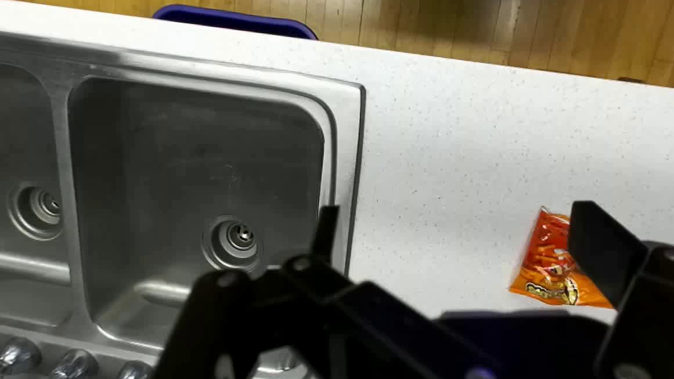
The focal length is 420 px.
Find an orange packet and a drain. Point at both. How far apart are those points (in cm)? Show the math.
Orange packet: at (550, 280), depth ≈ 50.5 cm
Drain: at (35, 210), depth ≈ 80.6 cm
Difference across the image ≈ 85.7 cm
Depth difference = 80.6 - 50.5 = 30.1 cm
Total distance = sqrt(difference across the image^2 + depth difference^2) = sqrt(85.7^2 + 30.1^2) = 90.8 cm
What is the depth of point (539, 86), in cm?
48.5
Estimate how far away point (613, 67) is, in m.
1.51
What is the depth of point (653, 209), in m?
0.51
